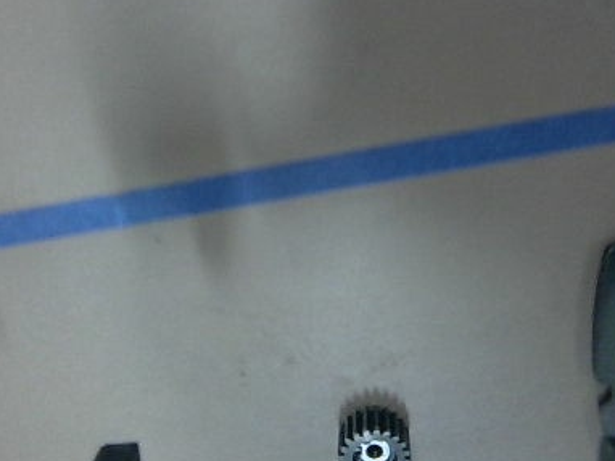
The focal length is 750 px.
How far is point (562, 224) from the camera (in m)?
0.204
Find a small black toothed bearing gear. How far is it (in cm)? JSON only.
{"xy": [372, 431], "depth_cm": 21.8}
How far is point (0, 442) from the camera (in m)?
0.235
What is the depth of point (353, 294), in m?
0.213
